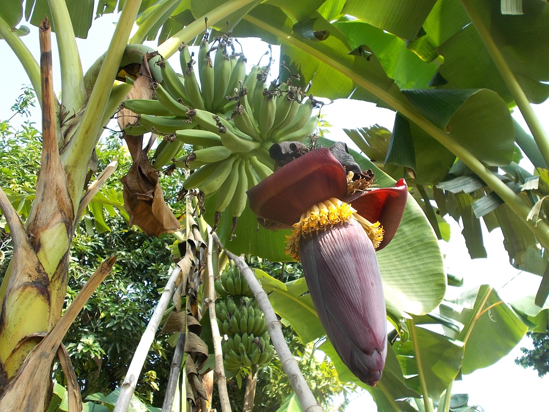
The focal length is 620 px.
Measured point to point, the green banana at (x=220, y=75) and the large green banana leaf at (x=395, y=260) are 2ft apart.
The image puts the large green banana leaf at (x=395, y=260) at a depth of 5ft.
The estimated width of the large green banana leaf at (x=395, y=260) is 2ft.
